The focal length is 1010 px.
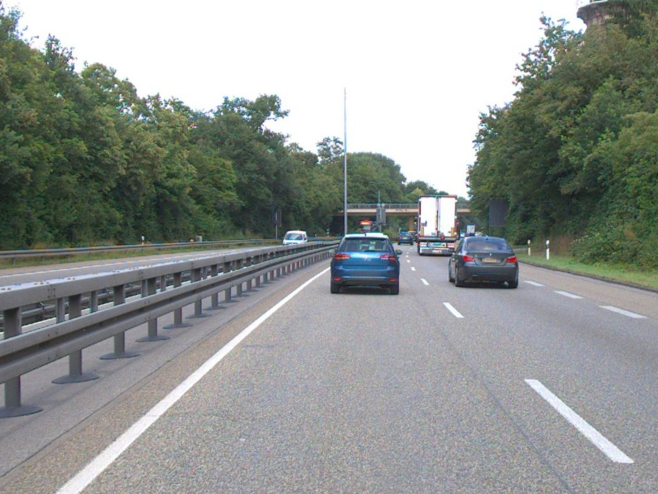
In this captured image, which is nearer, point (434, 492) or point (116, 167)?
point (434, 492)

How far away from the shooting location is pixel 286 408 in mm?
8924

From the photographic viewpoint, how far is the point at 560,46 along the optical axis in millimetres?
57992

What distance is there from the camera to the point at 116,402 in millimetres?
9175

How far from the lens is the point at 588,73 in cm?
5653

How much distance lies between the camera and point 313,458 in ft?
22.9

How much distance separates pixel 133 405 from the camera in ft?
29.5

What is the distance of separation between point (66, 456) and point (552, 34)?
61.5 m

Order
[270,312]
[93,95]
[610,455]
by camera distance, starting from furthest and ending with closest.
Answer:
1. [93,95]
2. [270,312]
3. [610,455]

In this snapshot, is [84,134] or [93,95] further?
[93,95]

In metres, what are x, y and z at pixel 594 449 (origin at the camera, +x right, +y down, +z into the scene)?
(1.94, 1.41, 7.34)

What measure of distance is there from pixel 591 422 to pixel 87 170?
2398 inches

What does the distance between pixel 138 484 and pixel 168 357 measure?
6322 mm

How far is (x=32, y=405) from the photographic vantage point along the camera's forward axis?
9223mm

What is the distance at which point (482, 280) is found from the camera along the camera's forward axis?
2877 centimetres

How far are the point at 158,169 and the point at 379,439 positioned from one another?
234 feet

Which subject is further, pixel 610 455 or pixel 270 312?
pixel 270 312

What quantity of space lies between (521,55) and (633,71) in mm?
8809

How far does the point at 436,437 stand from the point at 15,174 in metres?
42.7

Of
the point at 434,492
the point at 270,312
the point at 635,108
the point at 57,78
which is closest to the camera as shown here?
the point at 434,492

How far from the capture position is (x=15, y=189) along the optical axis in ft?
168

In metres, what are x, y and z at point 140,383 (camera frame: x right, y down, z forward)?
(-1.90, 1.30, 10.31)

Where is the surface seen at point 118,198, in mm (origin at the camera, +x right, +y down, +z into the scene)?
(-15826, -3464, 77028)
